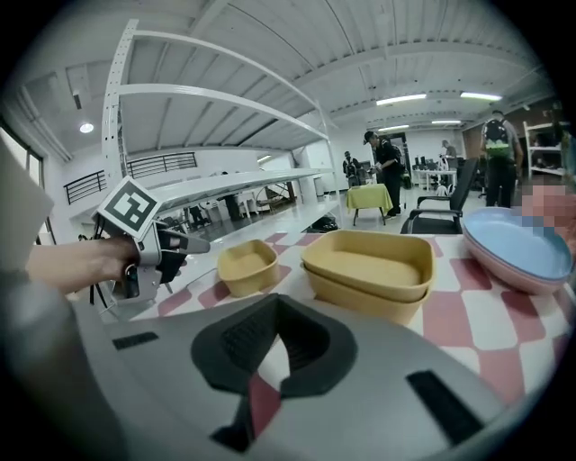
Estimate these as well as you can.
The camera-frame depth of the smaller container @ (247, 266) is 0.320m.
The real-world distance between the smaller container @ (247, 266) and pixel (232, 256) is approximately 0.060m.
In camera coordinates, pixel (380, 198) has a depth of 1.846m.
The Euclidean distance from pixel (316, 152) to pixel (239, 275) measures 5.648m.
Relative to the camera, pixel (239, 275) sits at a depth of 0.292m.
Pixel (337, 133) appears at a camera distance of 4.190m.
